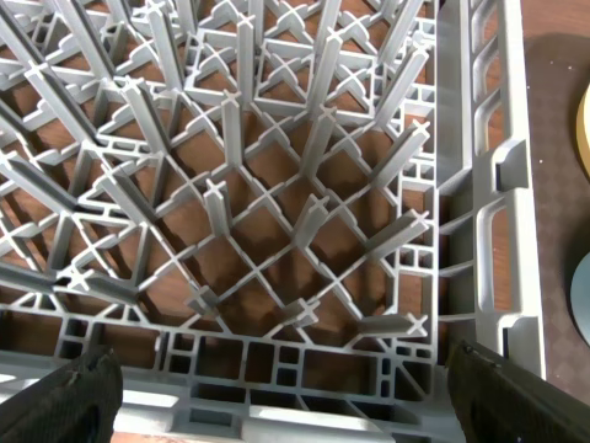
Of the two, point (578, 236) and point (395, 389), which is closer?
point (395, 389)

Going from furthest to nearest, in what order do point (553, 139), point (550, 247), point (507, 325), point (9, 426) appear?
1. point (553, 139)
2. point (550, 247)
3. point (507, 325)
4. point (9, 426)

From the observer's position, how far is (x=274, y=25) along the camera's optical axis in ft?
1.091

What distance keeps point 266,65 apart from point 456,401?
29.2 cm

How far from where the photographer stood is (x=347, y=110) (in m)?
0.321

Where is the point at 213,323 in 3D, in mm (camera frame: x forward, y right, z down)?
(262, -54, 67)

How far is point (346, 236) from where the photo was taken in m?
0.293

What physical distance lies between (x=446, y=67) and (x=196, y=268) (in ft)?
0.806

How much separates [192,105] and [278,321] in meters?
0.173

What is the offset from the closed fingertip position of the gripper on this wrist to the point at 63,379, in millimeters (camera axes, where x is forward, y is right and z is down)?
(-23, -39, -4)

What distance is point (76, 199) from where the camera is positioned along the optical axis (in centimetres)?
27.0

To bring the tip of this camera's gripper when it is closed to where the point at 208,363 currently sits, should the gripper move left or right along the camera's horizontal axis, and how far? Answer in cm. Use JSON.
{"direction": "left", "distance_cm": 5.2}

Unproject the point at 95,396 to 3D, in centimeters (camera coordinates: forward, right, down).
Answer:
(8.4, -4.3, 3.8)

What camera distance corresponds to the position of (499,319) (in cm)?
21.2

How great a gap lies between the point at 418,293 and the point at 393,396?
7.2 cm

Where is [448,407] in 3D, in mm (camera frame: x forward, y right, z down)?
(243, 93, 113)

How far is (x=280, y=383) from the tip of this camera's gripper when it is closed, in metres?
0.175

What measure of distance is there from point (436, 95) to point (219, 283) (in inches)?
8.89

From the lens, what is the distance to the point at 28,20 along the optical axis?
0.314 m

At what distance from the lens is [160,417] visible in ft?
0.545

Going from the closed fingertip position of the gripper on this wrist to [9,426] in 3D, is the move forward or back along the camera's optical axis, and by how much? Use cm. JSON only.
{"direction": "back", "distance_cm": 3.7}

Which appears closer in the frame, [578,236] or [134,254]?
[134,254]

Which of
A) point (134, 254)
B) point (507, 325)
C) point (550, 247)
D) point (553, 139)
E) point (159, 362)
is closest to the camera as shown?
point (507, 325)

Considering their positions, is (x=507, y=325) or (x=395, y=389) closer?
(x=507, y=325)

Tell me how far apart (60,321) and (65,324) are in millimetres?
11

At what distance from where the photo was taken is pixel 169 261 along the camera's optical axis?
0.274 m

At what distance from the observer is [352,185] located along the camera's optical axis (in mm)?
305
